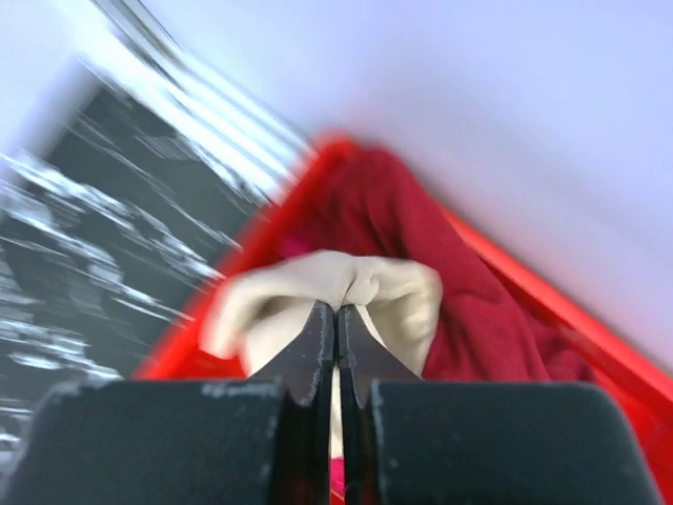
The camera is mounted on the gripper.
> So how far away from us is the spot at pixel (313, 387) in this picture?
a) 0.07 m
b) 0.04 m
a)
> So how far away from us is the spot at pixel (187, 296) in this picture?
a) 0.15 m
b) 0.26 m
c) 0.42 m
c)
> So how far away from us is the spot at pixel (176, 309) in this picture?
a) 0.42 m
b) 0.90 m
a)
